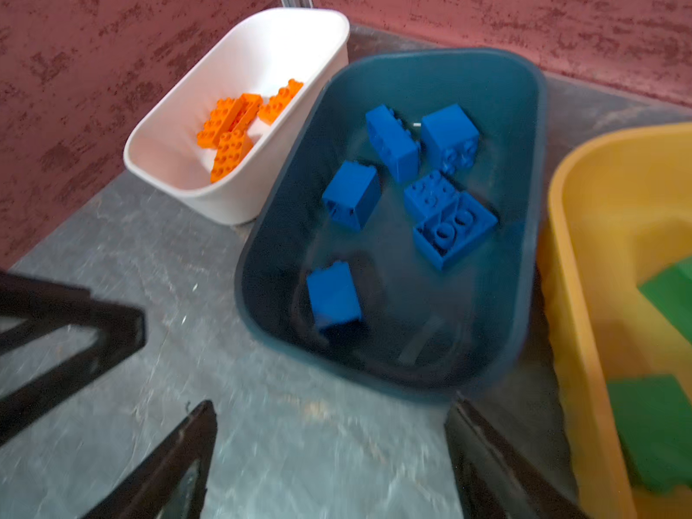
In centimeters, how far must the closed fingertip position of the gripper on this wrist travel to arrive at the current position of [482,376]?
7.7

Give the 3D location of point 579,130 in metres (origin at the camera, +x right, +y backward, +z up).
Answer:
(0.195, -0.256, 0.102)

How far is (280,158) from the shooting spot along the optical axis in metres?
0.267

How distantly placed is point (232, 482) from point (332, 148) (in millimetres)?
257

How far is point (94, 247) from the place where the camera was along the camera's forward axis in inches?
12.70

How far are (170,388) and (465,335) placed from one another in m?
0.230

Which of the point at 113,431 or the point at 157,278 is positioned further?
the point at 157,278

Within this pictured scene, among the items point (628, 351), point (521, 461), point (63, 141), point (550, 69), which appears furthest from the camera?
point (63, 141)

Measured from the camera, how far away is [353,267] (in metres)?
0.241

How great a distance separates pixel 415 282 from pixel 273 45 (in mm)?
335

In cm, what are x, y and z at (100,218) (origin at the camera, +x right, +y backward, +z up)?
(-30.7, -34.2, 4.8)

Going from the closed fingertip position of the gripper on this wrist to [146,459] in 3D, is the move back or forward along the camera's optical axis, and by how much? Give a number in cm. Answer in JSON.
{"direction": "back", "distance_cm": 2.6}

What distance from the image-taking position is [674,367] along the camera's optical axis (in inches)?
6.85

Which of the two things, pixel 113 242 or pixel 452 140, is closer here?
pixel 452 140

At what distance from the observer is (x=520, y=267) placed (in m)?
0.151

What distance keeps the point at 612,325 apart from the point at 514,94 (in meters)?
0.159

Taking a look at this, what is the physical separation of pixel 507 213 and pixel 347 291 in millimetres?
120

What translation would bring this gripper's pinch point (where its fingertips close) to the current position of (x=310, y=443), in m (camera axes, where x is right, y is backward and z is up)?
(-0.017, -0.101, -0.066)

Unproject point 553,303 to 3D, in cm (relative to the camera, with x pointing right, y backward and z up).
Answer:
(11.2, -16.7, -2.2)

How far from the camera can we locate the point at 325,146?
257 millimetres

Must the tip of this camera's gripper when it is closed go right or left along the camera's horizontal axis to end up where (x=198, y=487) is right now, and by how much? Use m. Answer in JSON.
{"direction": "left", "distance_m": 0.036}

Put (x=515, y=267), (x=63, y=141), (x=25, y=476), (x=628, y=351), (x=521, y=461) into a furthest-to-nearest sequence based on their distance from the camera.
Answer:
(x=63, y=141), (x=25, y=476), (x=628, y=351), (x=515, y=267), (x=521, y=461)

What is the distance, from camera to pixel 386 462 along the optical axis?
0.605ft

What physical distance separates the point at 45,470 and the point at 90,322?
0.808 feet

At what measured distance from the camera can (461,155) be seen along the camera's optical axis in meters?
0.245

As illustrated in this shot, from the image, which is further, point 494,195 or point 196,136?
point 196,136

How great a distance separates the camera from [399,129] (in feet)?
0.825
